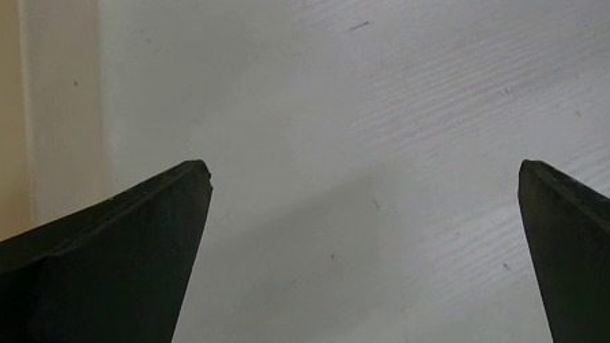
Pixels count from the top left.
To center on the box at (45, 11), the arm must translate left.
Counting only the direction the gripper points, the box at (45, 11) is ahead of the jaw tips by 6 cm.
